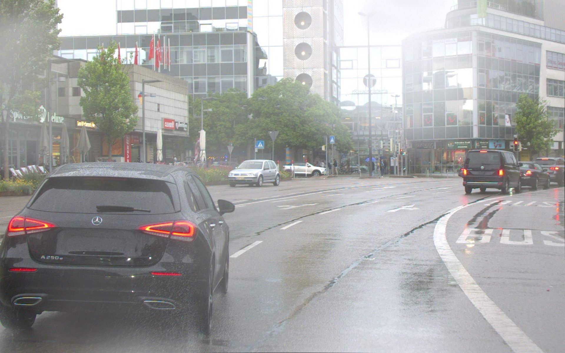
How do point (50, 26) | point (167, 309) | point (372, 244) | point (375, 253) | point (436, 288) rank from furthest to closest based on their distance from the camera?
point (50, 26), point (372, 244), point (375, 253), point (436, 288), point (167, 309)

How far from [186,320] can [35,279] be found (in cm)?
115

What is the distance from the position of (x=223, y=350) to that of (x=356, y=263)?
301 inches

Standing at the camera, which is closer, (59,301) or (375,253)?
(59,301)

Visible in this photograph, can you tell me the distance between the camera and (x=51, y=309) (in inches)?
294

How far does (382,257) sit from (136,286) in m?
8.83

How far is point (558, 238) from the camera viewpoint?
67.3 feet

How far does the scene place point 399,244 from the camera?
18.3 metres

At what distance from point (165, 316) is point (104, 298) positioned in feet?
1.54

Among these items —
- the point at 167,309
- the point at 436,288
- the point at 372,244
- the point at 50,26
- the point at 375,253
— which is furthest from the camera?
the point at 50,26

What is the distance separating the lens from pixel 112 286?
742 cm

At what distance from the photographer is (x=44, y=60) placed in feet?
170

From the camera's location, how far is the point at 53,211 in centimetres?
748

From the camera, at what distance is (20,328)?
7.41 m

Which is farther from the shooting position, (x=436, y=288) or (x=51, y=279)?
(x=436, y=288)

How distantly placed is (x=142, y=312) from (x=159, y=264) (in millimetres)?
376

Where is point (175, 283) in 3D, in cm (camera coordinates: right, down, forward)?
(-77, 81, 742)

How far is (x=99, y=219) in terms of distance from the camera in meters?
7.54

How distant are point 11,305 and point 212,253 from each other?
154 centimetres

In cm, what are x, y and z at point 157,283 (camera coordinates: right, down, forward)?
(-91, 81, 745)

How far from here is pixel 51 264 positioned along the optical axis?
7.49m

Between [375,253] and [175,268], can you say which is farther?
[375,253]

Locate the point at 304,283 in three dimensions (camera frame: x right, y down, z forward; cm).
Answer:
(30, 138, 1265)
